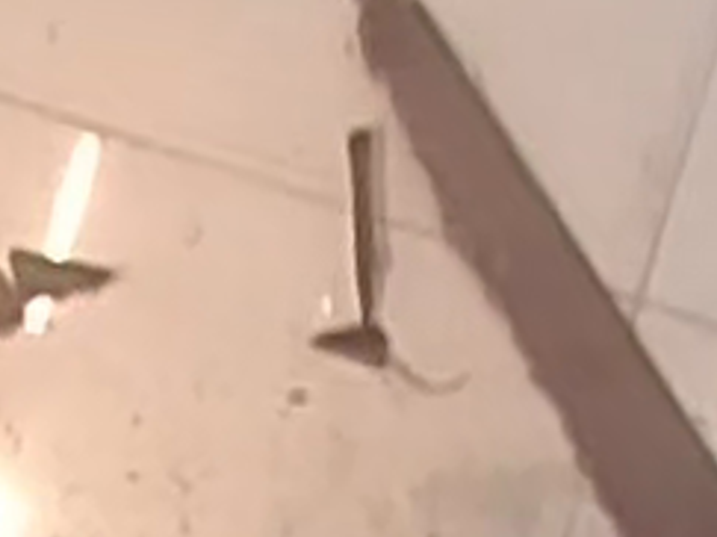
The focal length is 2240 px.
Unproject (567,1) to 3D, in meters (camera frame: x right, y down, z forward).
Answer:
(0.067, -0.085, 0.711)

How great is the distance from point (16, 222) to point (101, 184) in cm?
2.9

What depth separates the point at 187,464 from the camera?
71.0 cm

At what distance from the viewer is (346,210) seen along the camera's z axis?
705 mm

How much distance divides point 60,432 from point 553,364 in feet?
0.512

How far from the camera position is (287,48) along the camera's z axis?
70.7 cm

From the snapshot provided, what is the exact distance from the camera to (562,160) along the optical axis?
70.9 cm

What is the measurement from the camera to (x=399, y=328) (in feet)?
2.324

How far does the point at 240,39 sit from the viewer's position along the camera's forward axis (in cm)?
70.7

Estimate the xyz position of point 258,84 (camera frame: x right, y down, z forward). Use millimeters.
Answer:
(-31, -58, 707)

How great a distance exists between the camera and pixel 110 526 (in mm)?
710

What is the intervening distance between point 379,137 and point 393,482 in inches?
4.30

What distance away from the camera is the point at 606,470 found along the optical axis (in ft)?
2.327

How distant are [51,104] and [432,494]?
171mm

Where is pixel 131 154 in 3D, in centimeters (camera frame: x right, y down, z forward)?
(-7.1, -3.6, 70.9)

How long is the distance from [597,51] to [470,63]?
4.1 cm

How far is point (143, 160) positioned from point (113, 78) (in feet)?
0.090

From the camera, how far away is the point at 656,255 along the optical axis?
2.329 feet
